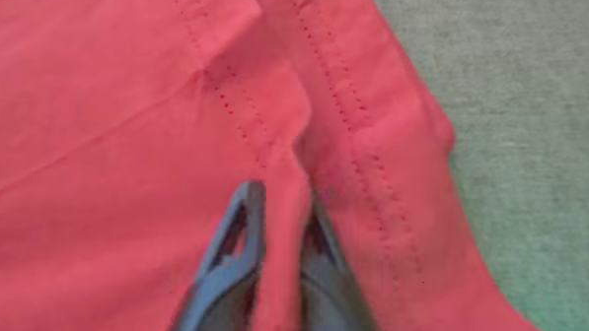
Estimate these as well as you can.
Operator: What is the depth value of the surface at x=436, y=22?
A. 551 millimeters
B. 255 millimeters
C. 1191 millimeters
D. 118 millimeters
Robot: D. 118 millimeters
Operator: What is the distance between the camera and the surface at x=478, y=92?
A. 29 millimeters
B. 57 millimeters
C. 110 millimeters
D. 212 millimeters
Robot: C. 110 millimeters
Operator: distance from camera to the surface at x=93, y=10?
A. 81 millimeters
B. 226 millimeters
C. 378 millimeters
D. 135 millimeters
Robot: D. 135 millimeters
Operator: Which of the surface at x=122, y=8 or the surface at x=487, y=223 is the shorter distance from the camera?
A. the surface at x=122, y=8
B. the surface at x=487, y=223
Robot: B. the surface at x=487, y=223
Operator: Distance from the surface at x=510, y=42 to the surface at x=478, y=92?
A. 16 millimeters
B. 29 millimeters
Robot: A. 16 millimeters
